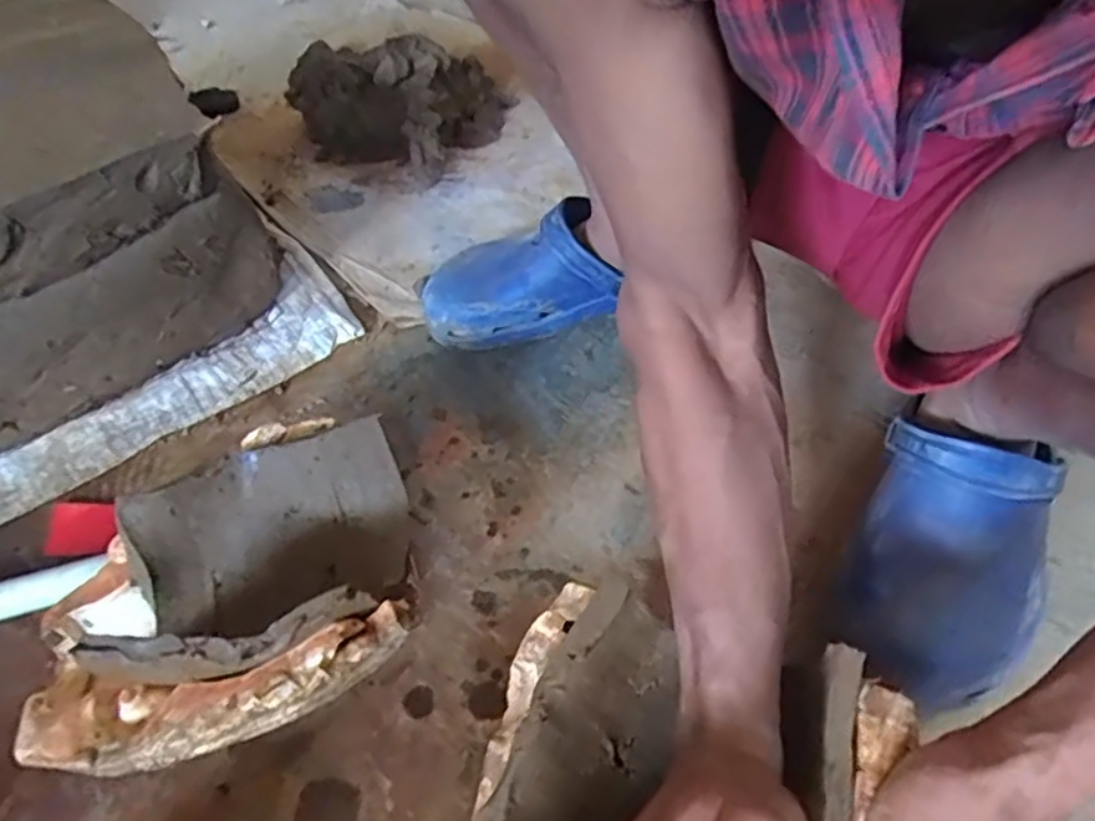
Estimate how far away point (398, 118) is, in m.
0.792
